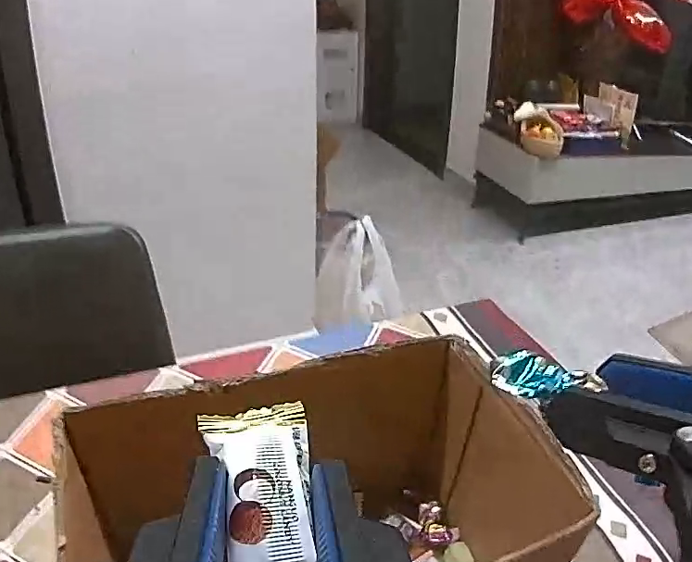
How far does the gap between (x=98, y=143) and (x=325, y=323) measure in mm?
822

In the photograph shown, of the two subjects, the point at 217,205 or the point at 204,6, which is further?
the point at 217,205

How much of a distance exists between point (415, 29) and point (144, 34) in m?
2.16

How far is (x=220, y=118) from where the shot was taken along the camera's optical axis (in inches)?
46.20

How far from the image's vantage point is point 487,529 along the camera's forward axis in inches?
12.64

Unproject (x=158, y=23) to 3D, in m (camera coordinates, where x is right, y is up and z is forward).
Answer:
(-0.354, 0.522, 1.012)

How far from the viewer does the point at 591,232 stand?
2.44m

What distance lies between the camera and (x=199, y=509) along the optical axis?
0.09m

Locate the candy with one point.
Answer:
[531, 373]

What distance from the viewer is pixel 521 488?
11.18 inches

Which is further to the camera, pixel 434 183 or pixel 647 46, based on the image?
pixel 434 183

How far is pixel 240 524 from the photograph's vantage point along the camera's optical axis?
0.11m

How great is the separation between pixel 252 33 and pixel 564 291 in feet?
4.76

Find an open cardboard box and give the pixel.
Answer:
(508, 452)

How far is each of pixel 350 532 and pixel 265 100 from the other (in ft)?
3.94

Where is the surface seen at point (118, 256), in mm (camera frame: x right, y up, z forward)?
(-223, 27, 529)

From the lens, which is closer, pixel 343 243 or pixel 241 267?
pixel 241 267

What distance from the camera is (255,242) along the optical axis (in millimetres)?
1371

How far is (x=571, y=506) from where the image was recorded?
24.2cm
